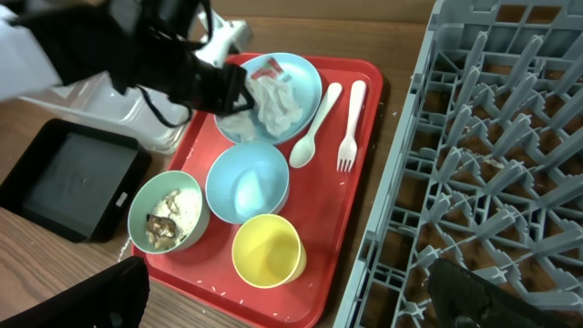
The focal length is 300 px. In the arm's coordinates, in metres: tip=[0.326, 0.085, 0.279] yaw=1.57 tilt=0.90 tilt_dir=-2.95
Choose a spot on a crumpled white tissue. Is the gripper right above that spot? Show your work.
Crumpled white tissue: pixel (272, 103)
Going straight down, the gripper lands at: (345, 296)
Offset right in the image: about -0.091 m
Offset up in the image: about 0.273 m
Image right, in the arm's axes = (cos(yaw), sin(yaw)) = (cos(1.57), sin(1.57)) = (0.001, 1.000)
Image up, in the arm's axes = (-sin(yaw), cos(yaw)) = (-1.000, 0.001)
Move = offset right * image right + offset up * image up = -0.091 * (0.001, 1.000) + 0.273 * (-1.000, 0.001) = (-0.273, -0.091) m
Target = tip + move = (0.326, 0.085) + (-0.273, -0.091) = (0.053, -0.006) m
Length of the move = sqrt((-0.273)^2 + (-0.091)^2) = 0.288 m
Lined up (within 0.02 m)? 0.288 >= 0.02, so no
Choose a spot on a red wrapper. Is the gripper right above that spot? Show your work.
Red wrapper: pixel (277, 66)
Going straight down, the gripper lands at: (345, 296)
Offset right in the image: about -0.088 m
Offset up in the image: about 0.352 m
Image right, in the arm's axes = (cos(yaw), sin(yaw)) = (cos(1.57), sin(1.57)) = (0.001, 1.000)
Image up, in the arm's axes = (-sin(yaw), cos(yaw)) = (-1.000, 0.001)
Move = offset right * image right + offset up * image up = -0.088 * (0.001, 1.000) + 0.352 * (-1.000, 0.001) = (-0.352, -0.088) m
Target = tip + move = (0.326, 0.085) + (-0.352, -0.088) = (-0.026, -0.003) m
Length of the move = sqrt((-0.352)^2 + (-0.088)^2) = 0.363 m
Lined up (within 0.02 m)? 0.363 >= 0.02, so no
